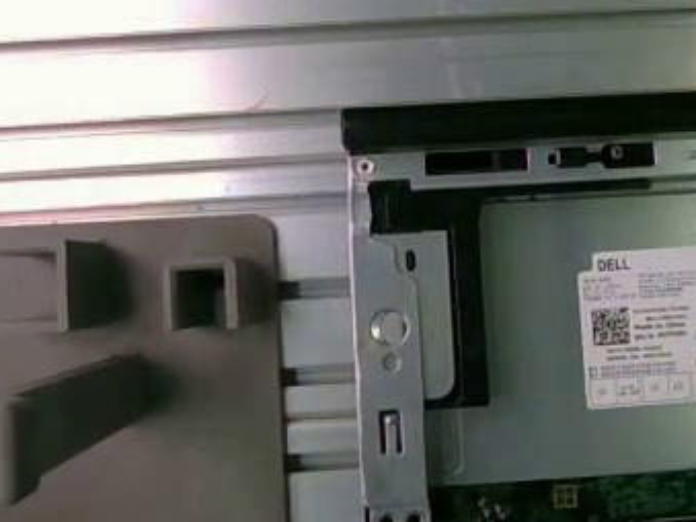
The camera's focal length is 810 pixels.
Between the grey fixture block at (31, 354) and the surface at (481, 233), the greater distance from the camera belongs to the grey fixture block at (31, 354).
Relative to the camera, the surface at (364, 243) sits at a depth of 20.8 cm.
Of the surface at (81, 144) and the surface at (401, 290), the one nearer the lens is the surface at (401, 290).
